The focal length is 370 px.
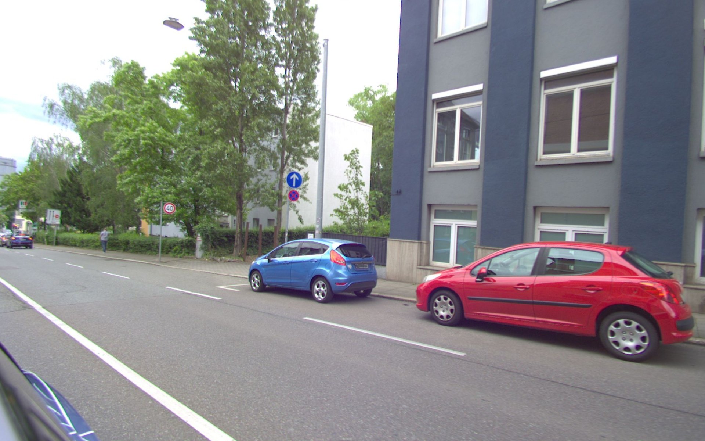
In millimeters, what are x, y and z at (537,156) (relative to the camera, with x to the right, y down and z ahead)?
(4720, -1523, 9087)

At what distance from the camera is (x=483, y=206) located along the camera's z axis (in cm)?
994

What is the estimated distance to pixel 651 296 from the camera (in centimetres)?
443

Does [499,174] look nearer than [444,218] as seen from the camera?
Yes

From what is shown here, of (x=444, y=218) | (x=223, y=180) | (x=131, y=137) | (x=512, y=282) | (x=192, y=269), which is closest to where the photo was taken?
(x=512, y=282)

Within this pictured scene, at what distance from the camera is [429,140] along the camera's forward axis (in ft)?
36.4

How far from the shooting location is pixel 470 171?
10.2 m

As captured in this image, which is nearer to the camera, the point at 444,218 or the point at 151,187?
the point at 444,218

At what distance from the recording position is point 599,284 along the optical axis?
481 cm

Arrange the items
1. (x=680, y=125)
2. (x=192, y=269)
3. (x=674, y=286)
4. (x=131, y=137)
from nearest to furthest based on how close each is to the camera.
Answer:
(x=674, y=286) < (x=680, y=125) < (x=192, y=269) < (x=131, y=137)

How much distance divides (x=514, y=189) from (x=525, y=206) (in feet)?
1.61

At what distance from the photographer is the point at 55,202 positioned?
1702 inches

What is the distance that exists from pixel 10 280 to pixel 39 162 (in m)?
51.9

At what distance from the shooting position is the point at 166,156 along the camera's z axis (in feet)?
82.2

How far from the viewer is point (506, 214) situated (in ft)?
30.7

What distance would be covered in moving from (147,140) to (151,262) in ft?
25.0

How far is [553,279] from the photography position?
17.0ft

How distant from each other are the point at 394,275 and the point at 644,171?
21.8 feet

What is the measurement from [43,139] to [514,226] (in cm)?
6453

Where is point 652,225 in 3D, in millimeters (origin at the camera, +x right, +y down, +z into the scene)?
(6222, 131, 7459)

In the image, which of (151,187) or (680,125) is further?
(151,187)

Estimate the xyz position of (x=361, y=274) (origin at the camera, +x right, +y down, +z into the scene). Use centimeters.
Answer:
(34, 123, 839)

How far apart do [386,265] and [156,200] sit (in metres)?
17.6
